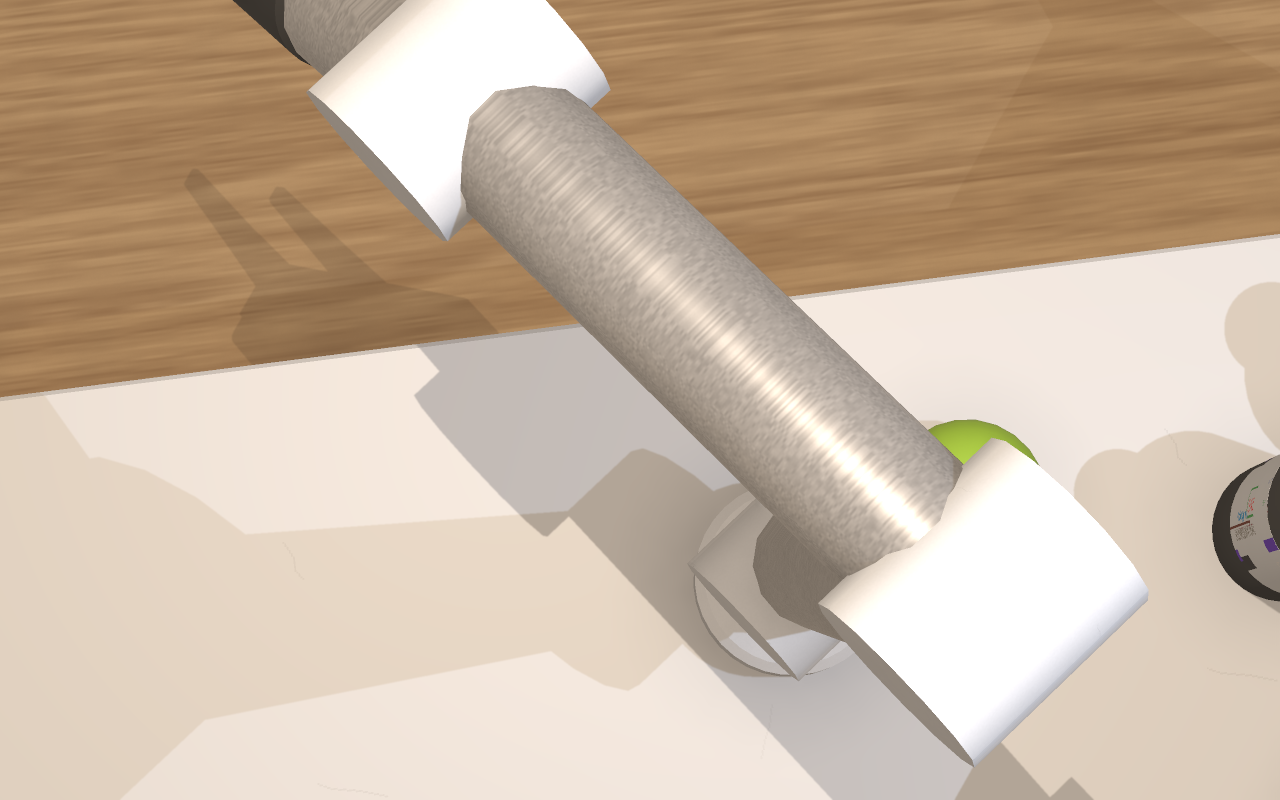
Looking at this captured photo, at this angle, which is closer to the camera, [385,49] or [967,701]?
[967,701]

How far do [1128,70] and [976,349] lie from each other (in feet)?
2.729

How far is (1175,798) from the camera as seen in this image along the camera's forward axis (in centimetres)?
130.7

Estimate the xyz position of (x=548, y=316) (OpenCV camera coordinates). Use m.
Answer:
(-0.062, -0.056, 2.092)

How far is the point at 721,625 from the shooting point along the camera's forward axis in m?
1.280

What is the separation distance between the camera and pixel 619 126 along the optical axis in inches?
82.95

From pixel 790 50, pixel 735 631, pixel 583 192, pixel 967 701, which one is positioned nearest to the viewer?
pixel 967 701

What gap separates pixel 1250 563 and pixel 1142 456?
8.1 cm

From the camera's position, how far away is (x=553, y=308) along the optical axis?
209.2 centimetres

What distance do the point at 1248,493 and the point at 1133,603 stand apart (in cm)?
42.8

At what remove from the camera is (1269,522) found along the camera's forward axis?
1204 millimetres

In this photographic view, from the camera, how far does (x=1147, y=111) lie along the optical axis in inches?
83.04

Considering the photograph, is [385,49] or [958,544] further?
[385,49]

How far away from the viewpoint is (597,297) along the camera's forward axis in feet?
2.884

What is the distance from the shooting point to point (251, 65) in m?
2.111

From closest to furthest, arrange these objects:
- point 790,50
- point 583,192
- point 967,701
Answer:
point 967,701 → point 583,192 → point 790,50

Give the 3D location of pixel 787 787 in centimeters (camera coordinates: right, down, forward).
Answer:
(6.2, 16.4, 130.7)

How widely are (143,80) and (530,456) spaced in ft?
2.865

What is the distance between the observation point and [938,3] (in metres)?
2.117

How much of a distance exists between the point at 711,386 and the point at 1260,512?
1.390 feet

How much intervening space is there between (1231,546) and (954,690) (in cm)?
49.2

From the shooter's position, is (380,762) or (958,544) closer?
(958,544)

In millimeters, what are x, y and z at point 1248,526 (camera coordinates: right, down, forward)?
(244, 51, 1243)
